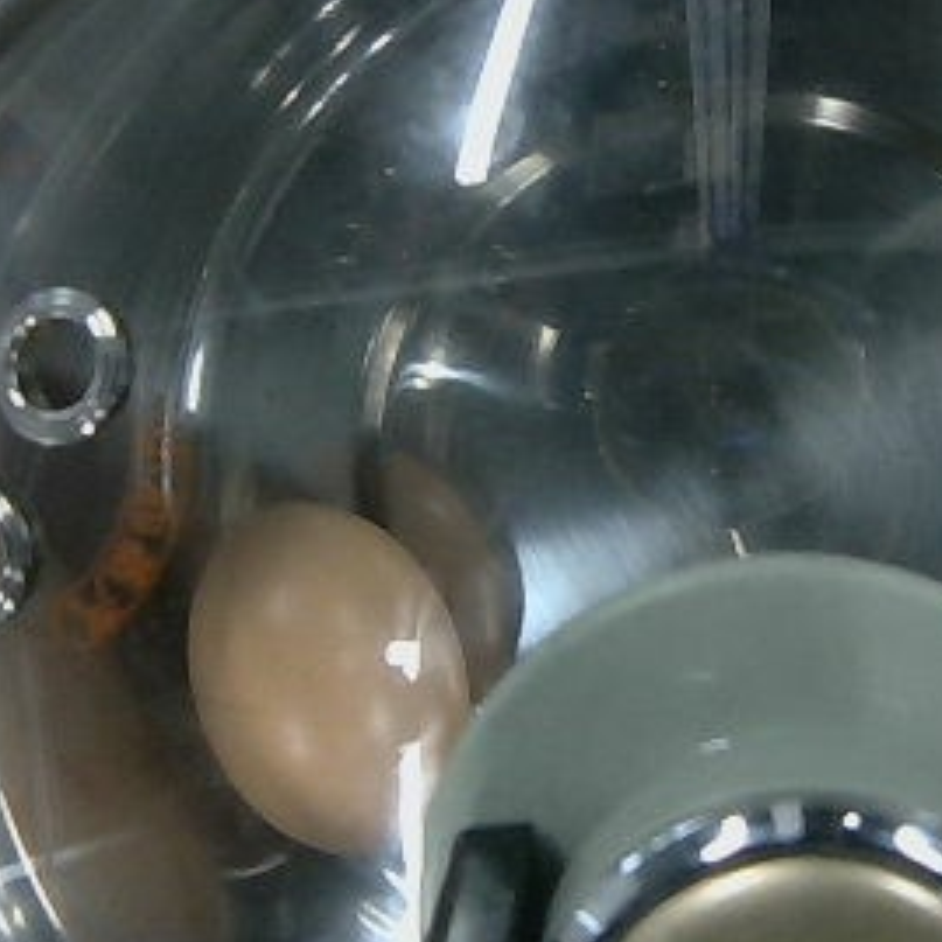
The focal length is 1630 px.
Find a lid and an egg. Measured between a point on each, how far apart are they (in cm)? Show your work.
Lid: at (667, 92), depth ≈ 25.9 cm
Egg: at (323, 646), depth ≈ 25.1 cm
Offset across the image ≈ 10.1 cm
Depth offset = 25.9 − 25.1 = 0.8 cm
Straight-line distance = √(offset across the image² + depth offset²) = √(10.1² + 0.8²) = 10.1 cm
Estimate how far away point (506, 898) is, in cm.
14.0
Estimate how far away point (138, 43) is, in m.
0.196
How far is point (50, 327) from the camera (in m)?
0.209
